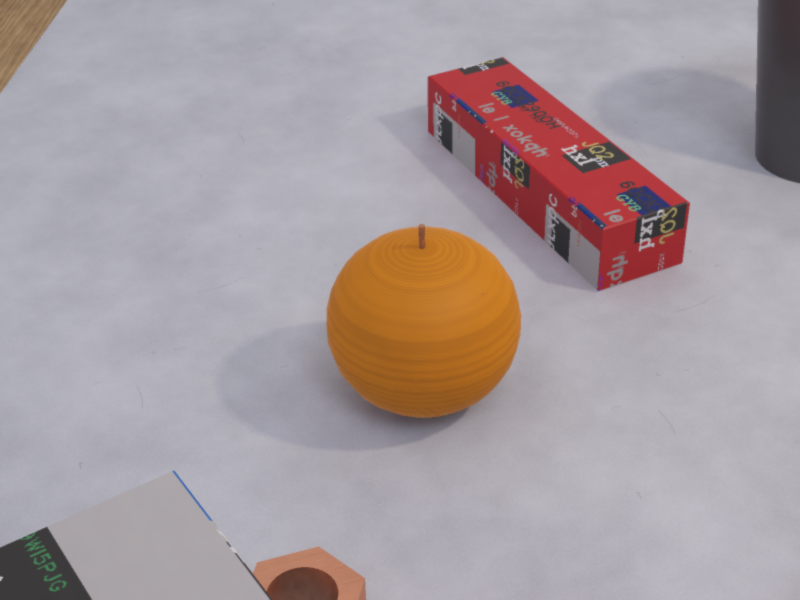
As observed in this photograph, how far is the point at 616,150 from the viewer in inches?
25.51

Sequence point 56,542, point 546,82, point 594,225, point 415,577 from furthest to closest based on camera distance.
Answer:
point 546,82
point 594,225
point 415,577
point 56,542

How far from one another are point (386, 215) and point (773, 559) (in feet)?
0.901

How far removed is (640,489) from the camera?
51.1cm

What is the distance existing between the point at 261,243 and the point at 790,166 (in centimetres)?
27.5

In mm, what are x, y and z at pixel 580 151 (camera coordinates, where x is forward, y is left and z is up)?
(648, -88, 73)

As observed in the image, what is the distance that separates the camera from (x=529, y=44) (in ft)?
2.704

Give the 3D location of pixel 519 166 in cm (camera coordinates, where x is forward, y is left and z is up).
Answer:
(64.9, -5.9, 6.6)

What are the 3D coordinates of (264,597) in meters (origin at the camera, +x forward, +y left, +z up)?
(0.273, 0.028, -0.062)

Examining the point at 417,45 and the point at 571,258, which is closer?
the point at 571,258

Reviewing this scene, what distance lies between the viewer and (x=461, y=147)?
704mm

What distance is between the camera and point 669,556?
1.586ft

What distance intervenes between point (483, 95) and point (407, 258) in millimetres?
209

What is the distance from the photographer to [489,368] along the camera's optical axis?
51.5cm

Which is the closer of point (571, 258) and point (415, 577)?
point (415, 577)

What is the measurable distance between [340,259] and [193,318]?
3.14 inches

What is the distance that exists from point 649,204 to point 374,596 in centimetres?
23.7

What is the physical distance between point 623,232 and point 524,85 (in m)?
0.138

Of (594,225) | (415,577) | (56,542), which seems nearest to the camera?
(56,542)

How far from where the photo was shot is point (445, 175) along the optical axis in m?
0.701

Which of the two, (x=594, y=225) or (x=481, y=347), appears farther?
(x=594, y=225)

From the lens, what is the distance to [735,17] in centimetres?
84.8

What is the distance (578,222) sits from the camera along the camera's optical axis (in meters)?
0.612
